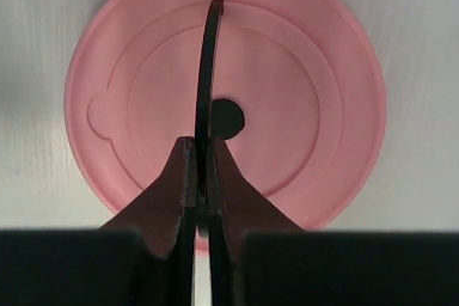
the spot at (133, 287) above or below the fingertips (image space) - Below.
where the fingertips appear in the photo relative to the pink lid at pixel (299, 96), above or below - Below.
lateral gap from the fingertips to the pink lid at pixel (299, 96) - Right: 3.7 centimeters.
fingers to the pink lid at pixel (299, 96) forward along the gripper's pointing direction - 3.3 centimeters.
